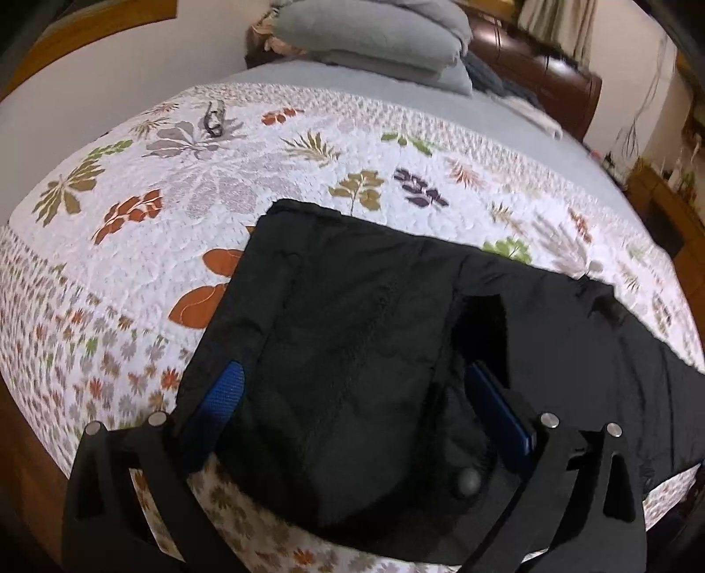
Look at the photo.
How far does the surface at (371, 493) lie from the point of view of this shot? The z-distance from the camera to the surface at (371, 493) is 9.0 cm.
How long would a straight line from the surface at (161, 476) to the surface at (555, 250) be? In the real scene, the surface at (161, 476) and the surface at (555, 250) are separated by 45.1 cm, point to point.
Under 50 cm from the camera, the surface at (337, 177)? Yes.
